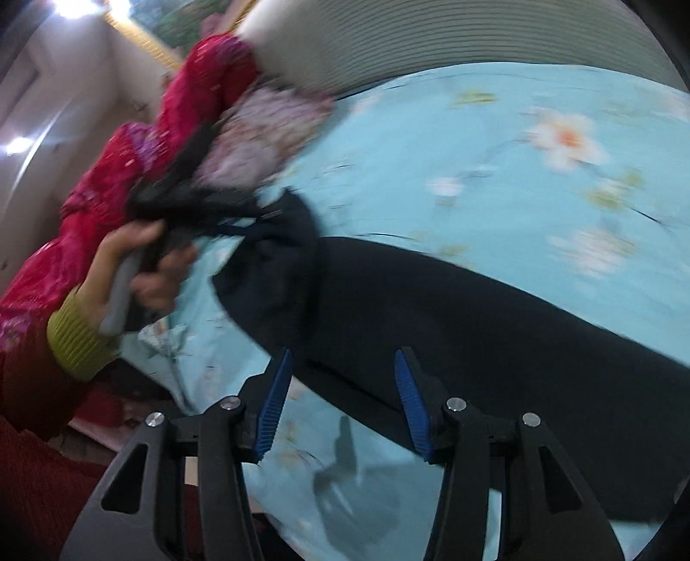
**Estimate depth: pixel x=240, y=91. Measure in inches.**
20.3 inches

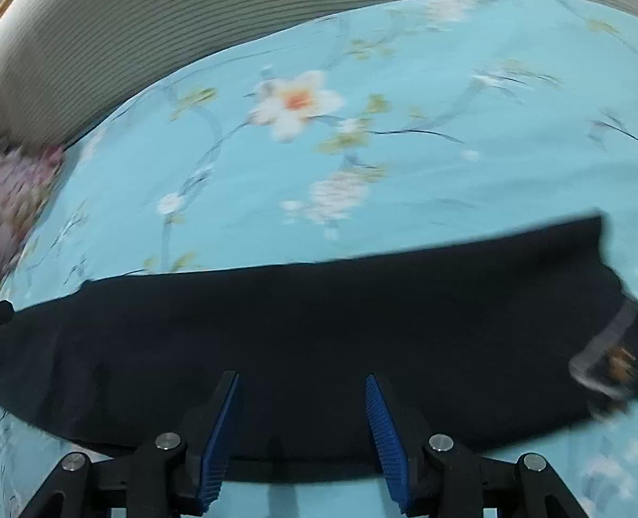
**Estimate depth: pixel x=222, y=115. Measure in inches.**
14.0 inches

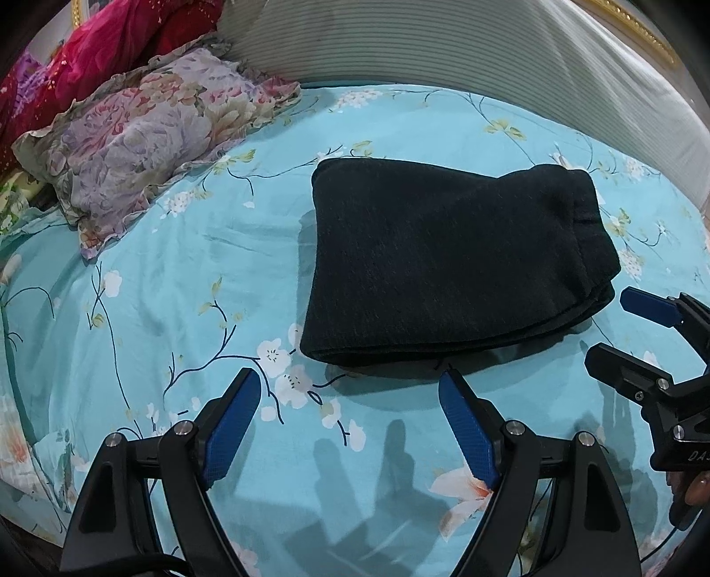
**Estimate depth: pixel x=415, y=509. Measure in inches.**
4.8 inches

